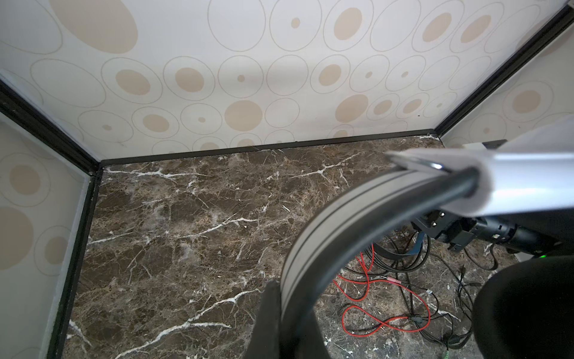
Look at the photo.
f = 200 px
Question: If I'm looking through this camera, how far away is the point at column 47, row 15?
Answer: 30.7 centimeters

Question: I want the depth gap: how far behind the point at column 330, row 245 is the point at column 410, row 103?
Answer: 59.5 centimeters

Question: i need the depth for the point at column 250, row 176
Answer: 58.7 centimeters

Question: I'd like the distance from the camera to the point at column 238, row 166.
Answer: 59.7 centimeters

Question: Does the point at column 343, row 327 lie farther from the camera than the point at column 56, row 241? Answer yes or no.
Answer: No

